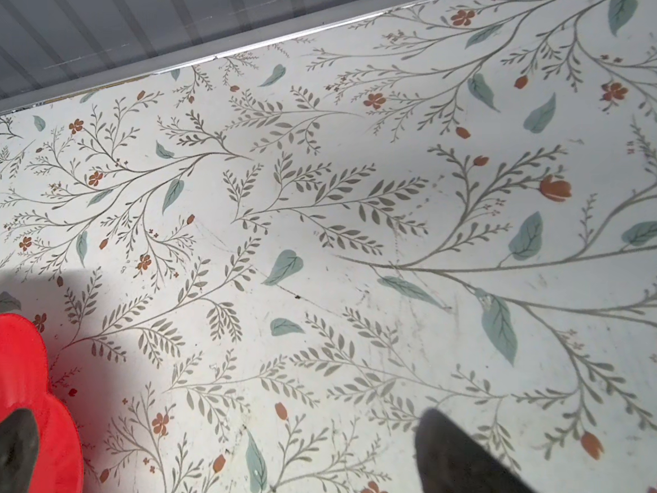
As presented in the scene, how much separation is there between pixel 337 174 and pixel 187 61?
0.207m

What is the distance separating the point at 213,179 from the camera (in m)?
0.305

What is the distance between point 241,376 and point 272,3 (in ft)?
1.055

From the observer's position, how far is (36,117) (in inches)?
13.95

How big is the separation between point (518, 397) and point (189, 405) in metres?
0.193

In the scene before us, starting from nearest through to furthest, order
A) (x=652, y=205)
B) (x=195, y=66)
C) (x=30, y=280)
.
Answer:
(x=652, y=205) → (x=30, y=280) → (x=195, y=66)

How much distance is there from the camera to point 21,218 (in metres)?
0.315

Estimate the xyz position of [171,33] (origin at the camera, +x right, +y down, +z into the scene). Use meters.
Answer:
(-0.166, -0.214, 0.366)

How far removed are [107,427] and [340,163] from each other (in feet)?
0.814

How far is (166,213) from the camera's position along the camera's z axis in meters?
0.300

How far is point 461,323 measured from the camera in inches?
10.11

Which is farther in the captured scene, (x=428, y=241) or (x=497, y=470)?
(x=428, y=241)

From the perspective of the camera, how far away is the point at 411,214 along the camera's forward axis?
0.917 ft

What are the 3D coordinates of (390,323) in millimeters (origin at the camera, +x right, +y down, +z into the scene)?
(35, 44, 260)

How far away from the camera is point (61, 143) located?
13.31 inches

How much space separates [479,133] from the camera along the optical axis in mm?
293

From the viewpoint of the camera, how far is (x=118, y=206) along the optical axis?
307mm

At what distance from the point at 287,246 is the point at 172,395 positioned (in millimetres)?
127

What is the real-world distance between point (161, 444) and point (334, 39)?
328 mm

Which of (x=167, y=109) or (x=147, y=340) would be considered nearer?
(x=147, y=340)

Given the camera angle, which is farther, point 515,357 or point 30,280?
point 30,280

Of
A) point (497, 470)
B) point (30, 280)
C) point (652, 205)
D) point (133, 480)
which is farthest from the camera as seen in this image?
point (30, 280)

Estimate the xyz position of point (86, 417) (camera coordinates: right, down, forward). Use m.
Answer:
(-0.177, 0.120, 0.255)
